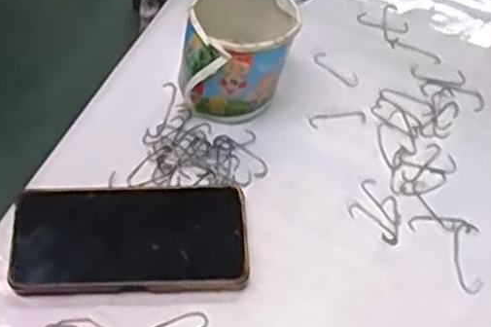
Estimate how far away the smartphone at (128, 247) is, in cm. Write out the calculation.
Edge pixels: (10, 246), (247, 238)
Actual size across the view ≈ 17.3 cm
Apparent size = √((247 − 10)² + (246 − 238)²) = 237 px
Focal length ≈ 700 px
Depth = focal length × actual size / apparent size = 700 × 17.3 / 237 = 51.1 cm
